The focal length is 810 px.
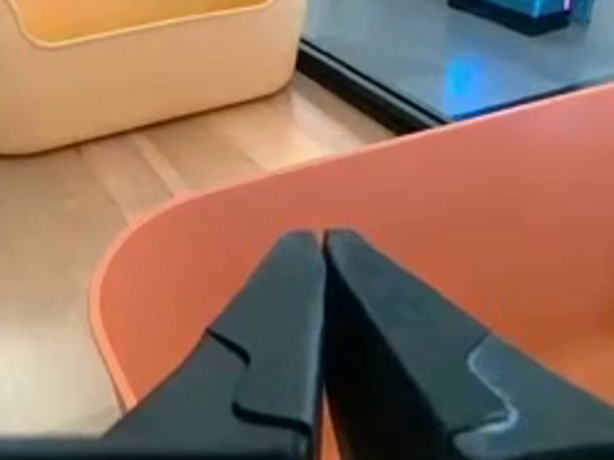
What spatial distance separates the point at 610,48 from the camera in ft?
10.177

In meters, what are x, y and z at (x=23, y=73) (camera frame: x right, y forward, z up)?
(-0.156, 0.425, 0.086)

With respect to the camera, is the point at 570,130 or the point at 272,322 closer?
the point at 272,322

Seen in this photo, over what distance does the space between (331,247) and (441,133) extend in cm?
17.3

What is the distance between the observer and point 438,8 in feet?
11.393

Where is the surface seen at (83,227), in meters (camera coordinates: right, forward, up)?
(-0.118, 0.419, 0.002)

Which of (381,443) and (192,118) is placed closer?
(381,443)

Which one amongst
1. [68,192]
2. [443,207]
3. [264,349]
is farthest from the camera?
[68,192]

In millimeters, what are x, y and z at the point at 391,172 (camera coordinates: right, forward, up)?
(27, 261, 19)

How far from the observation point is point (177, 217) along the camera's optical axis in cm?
22.3

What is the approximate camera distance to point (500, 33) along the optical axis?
10.547 feet

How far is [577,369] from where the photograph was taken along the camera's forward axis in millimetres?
348

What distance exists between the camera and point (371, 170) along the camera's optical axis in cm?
25.6

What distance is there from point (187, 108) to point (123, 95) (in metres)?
0.055

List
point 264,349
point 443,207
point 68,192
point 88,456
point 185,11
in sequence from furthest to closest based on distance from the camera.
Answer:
1. point 185,11
2. point 68,192
3. point 443,207
4. point 264,349
5. point 88,456

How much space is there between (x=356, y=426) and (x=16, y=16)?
0.374 metres

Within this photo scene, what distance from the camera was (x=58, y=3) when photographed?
588 millimetres

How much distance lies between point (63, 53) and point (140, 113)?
7.9 cm

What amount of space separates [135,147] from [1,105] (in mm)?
90

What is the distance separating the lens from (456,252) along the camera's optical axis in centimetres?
29.2

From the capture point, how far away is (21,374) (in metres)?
0.332

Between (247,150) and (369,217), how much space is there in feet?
0.801

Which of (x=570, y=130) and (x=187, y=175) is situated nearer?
(x=570, y=130)
